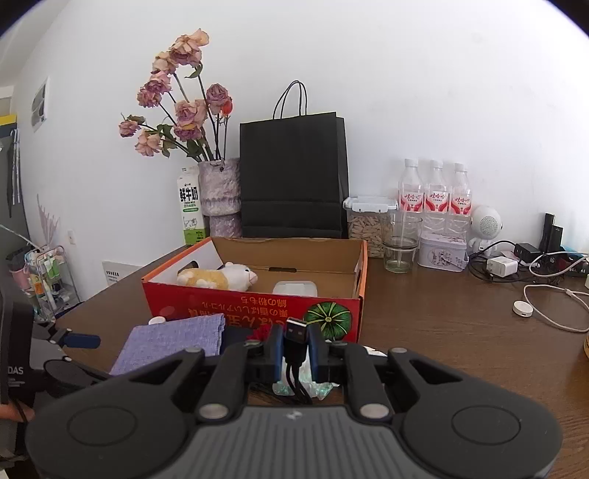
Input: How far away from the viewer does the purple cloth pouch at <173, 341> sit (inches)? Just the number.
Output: 11.4
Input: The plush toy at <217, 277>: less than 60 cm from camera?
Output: Yep.
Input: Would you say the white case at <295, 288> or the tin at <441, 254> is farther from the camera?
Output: tin
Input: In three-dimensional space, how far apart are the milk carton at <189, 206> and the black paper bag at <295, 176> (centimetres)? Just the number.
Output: 33.9
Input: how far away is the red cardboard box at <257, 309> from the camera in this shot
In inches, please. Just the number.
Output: 13.2
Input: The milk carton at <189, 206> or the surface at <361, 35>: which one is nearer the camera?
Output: surface at <361, 35>
